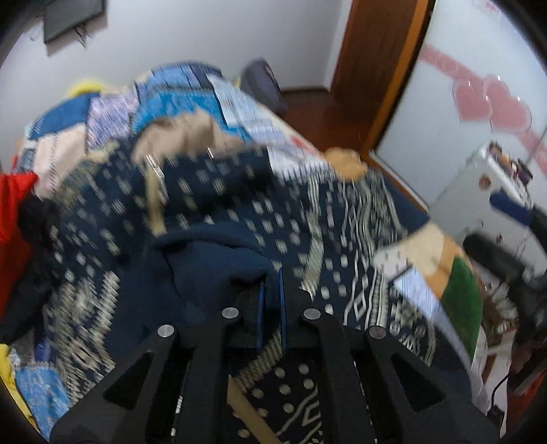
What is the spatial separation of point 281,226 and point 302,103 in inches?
67.95

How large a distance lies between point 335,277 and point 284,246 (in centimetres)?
6.7

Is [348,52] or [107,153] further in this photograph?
[348,52]

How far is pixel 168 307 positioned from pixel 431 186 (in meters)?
1.228

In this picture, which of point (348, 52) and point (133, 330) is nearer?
point (133, 330)

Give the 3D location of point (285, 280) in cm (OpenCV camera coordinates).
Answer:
(0.6, 2.9, 9.8)

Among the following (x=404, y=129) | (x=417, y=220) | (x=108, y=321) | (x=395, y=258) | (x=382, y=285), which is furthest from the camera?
(x=404, y=129)

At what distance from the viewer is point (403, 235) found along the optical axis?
27.2 centimetres

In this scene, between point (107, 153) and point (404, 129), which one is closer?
point (107, 153)

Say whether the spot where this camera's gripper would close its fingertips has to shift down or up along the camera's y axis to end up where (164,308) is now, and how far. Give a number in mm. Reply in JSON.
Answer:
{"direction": "down", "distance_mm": 35}

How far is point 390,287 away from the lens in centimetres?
19.7

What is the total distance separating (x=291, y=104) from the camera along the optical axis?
1573mm

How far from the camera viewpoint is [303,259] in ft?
0.741

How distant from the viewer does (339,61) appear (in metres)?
1.493

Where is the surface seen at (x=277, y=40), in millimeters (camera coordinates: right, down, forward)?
(32, -1396, 1180)

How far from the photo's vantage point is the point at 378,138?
1.048m

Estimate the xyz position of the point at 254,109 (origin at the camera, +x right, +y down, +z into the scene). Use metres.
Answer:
(-0.051, -0.295, 0.503)

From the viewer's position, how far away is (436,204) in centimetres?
67.1

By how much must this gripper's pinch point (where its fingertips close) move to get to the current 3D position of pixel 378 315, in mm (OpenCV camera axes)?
(103, 58, 42)

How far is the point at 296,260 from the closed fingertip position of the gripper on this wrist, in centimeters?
9.6

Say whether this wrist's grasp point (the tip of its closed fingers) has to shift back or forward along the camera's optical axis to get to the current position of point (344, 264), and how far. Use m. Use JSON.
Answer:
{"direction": "forward", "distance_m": 0.091}

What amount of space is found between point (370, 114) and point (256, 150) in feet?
5.909

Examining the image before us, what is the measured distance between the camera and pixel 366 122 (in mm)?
1625

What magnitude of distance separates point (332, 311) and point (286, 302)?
12.3 centimetres

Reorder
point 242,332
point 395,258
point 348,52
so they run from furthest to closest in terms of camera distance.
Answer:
point 348,52 > point 395,258 > point 242,332

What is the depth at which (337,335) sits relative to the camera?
0.062 m

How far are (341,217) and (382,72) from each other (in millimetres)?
1742
